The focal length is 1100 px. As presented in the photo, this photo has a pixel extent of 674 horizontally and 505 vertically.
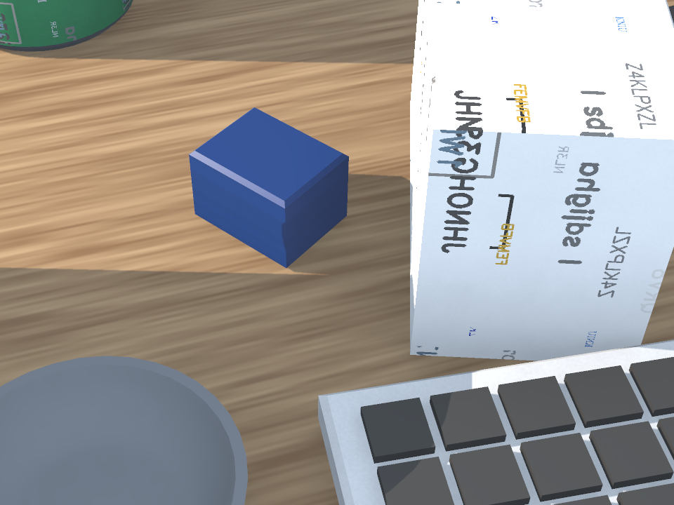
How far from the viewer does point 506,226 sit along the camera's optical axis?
284 millimetres

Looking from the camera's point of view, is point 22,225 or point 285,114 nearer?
point 22,225

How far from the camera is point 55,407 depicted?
0.294 meters

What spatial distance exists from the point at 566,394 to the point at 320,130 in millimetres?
146

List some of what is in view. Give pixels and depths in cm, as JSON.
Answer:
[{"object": "block", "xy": [269, 186], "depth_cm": 33.2}]

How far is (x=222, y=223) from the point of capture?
354mm

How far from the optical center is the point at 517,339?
0.315m

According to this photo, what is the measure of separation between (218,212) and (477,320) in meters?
0.094

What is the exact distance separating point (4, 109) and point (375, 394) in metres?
0.192

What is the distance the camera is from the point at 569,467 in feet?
0.908

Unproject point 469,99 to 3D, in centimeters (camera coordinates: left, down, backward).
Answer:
(-3.2, -3.8, -26.9)

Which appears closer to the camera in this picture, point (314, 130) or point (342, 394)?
point (342, 394)

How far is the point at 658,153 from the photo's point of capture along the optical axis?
26.4cm

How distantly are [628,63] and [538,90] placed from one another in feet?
0.090

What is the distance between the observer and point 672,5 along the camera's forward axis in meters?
0.458

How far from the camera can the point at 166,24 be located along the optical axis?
0.442 m

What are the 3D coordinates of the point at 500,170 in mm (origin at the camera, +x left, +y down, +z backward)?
(-40, -20, -270)

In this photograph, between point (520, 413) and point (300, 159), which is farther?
point (300, 159)
